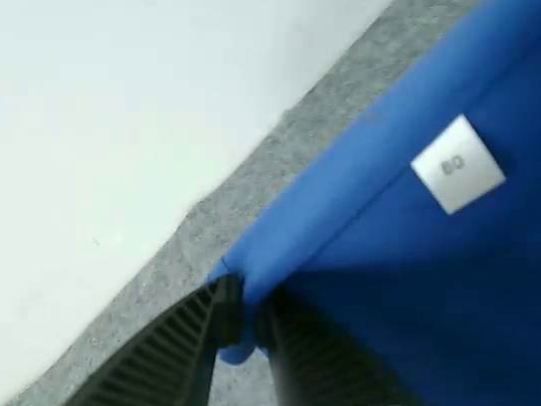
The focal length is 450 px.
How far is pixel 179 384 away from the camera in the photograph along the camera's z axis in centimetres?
8.8

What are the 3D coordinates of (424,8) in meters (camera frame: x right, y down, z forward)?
(0.103, -0.130, 0.307)

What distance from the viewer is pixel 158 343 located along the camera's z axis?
100 mm

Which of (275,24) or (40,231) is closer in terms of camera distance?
(275,24)

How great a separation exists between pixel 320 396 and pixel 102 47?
0.827 feet

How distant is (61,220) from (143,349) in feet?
0.92

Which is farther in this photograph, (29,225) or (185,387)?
(29,225)

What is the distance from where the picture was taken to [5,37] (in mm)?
246

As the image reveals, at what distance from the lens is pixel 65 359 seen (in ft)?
1.42

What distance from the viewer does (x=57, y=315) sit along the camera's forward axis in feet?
1.35

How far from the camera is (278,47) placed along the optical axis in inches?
12.58

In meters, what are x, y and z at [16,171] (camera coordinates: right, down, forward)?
(-0.168, -0.021, 0.302)

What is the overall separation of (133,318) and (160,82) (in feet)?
0.67

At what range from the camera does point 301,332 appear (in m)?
0.11

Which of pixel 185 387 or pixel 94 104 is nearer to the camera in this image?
pixel 185 387

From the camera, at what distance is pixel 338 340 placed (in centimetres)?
10.2

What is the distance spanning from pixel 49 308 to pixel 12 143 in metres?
0.18

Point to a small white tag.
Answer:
(459, 166)
